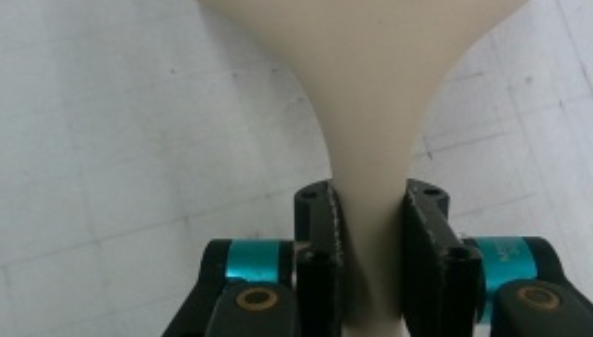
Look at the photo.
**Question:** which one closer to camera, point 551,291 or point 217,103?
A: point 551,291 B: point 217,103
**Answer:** A

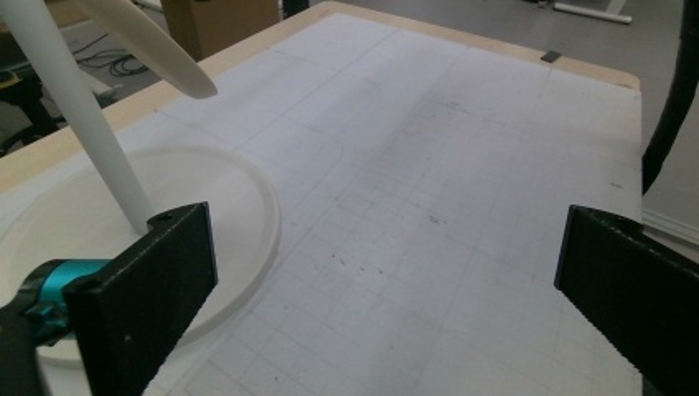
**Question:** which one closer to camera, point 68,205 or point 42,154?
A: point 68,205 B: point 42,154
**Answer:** A

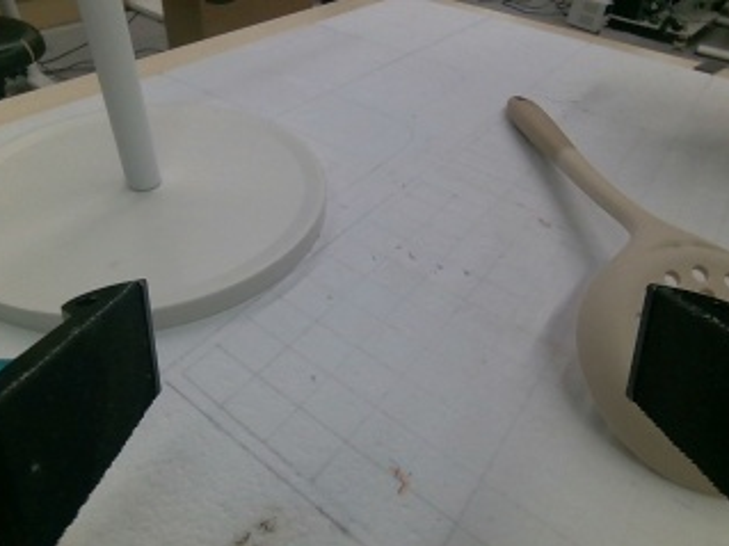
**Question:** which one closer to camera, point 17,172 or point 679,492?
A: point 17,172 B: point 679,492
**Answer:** B

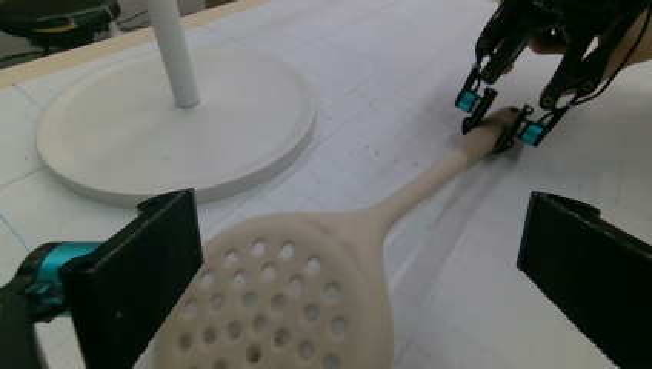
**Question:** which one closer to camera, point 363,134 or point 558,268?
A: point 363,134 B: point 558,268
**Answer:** B

